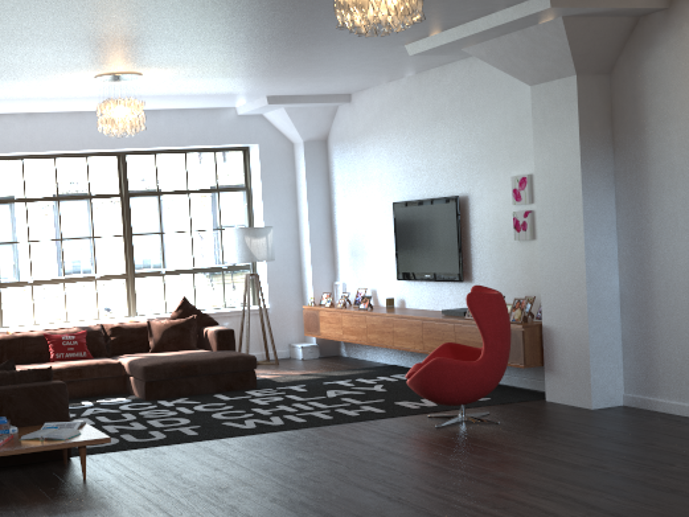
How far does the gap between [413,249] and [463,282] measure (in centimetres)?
88

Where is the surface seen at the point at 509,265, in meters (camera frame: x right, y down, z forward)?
(1.46, 0.06, 10.59)

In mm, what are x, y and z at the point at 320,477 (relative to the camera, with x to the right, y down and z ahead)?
(-146, 1337, 7112)

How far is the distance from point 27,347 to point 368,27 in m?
7.07

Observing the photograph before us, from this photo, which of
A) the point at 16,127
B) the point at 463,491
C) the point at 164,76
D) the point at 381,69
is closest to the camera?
the point at 463,491

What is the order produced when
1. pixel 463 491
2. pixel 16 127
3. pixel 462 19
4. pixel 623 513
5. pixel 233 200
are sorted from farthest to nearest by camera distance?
pixel 233 200, pixel 16 127, pixel 462 19, pixel 463 491, pixel 623 513

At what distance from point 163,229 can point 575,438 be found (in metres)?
6.97

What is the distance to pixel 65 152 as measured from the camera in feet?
42.9

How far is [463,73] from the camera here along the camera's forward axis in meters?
11.1

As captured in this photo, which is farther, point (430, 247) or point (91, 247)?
point (91, 247)

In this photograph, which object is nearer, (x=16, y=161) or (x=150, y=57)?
(x=150, y=57)

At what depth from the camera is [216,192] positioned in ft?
45.9

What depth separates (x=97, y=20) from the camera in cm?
776

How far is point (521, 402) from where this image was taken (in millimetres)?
9652

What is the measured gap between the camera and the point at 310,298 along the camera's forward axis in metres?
13.9

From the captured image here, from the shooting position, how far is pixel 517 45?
923 cm

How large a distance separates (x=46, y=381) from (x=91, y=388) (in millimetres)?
3133

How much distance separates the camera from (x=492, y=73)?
1065cm

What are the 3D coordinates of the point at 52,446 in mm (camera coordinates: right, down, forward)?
(-1832, 1178, 7198)

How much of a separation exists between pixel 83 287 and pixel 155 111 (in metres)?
2.18

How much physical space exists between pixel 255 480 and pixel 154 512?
88 centimetres

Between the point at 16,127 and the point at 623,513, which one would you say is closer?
the point at 623,513

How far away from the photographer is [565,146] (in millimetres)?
9253
